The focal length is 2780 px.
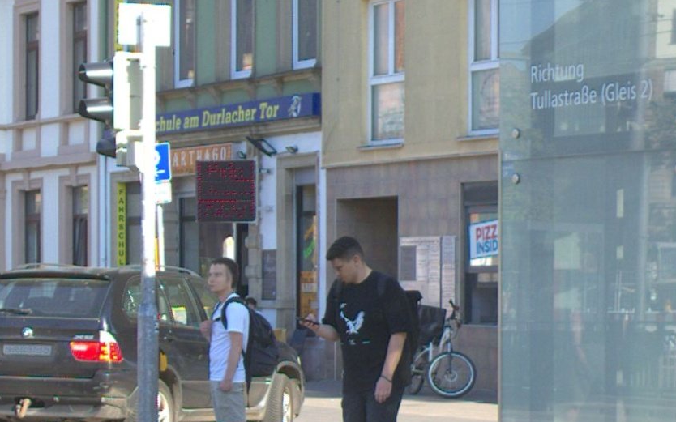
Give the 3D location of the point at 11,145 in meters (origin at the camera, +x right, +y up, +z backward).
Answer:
(-6.65, 1.33, -56.54)

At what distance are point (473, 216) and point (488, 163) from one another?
0.91 metres

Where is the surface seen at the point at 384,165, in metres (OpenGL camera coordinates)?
(0.70, 0.68, -41.97)

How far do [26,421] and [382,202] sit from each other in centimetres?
1717

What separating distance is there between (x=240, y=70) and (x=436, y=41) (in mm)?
7207

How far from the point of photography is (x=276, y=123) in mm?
45040

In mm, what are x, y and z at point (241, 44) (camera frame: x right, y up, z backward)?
(-1640, 2804, -47011)

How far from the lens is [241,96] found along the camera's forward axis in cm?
4677

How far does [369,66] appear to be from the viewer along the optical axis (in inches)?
1665

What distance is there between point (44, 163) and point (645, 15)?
134 feet

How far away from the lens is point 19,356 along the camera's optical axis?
25.3 metres

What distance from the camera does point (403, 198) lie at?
43.0 m

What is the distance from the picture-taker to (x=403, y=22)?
41848mm

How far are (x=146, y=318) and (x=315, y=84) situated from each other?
1936 centimetres

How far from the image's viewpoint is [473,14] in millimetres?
39464

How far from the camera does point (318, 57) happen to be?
44615mm

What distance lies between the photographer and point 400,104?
137 ft
